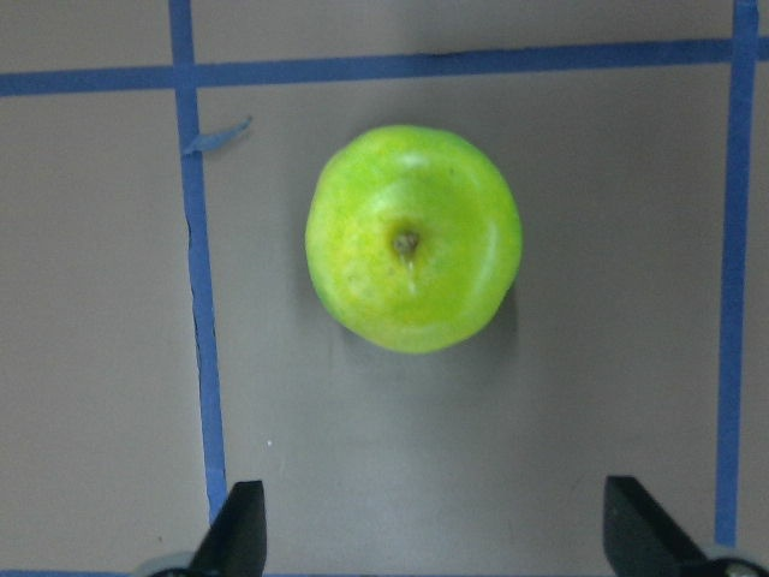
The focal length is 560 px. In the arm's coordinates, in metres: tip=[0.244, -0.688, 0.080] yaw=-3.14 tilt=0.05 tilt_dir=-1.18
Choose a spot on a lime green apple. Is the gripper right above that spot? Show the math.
Lime green apple: pixel (412, 235)
Where the gripper would land: (421, 410)
Offset right in the picture ≈ -0.003 m
Offset up in the picture ≈ 0.075 m
Picture right, in the arm's axes = (cos(yaw), sin(yaw)) = (cos(-3.14), sin(-3.14)) = (-1.000, -0.002)
Picture up, in the arm's axes = (-sin(yaw), cos(yaw)) = (0.002, -1.000)
Move = offset right · picture right + offset up · picture up = -0.003 · (-1.000, -0.002) + 0.075 · (0.002, -1.000) = (0.003, -0.075) m
Goal = tip + move = (0.244, -0.688) + (0.003, -0.075) = (0.247, -0.763) m
Distance to move = √(0.003² + (-0.075)²) = 0.075 m
Lined up (within 0.02 m)? 0.075 ≥ 0.02, so no
